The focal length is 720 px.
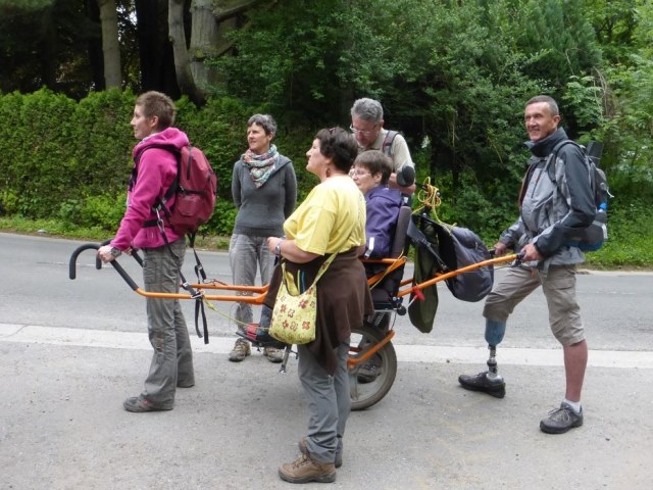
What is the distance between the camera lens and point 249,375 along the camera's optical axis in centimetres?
537

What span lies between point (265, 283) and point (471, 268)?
2018 millimetres

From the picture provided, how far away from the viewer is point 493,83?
15328 millimetres

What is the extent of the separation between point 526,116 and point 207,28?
43.6 feet

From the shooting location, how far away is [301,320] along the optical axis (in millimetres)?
3674

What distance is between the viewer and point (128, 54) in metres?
25.0

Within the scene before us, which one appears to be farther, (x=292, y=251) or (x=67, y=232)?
(x=67, y=232)

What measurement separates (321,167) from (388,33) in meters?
11.8

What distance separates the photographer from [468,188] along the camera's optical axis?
15188mm

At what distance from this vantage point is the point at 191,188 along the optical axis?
15.1ft

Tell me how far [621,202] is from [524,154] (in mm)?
2775

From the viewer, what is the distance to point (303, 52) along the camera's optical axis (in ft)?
46.2

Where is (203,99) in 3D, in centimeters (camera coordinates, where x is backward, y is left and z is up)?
(-1686, 289, 342)

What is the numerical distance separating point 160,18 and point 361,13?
1160 cm

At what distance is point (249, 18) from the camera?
1552 cm

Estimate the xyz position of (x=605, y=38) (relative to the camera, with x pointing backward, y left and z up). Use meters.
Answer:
(-20.31, -7.91, 5.86)

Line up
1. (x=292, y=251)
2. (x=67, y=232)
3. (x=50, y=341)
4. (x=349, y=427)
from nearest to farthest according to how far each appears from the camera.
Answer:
(x=292, y=251) → (x=349, y=427) → (x=50, y=341) → (x=67, y=232)

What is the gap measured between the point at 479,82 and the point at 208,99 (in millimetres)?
5768

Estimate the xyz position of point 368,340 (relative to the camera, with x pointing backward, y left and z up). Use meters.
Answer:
(-4.80, -0.28, -0.64)

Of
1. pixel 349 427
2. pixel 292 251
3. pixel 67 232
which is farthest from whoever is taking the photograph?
pixel 67 232

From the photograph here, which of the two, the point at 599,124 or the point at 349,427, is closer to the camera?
the point at 349,427

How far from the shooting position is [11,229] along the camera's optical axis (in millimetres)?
14914
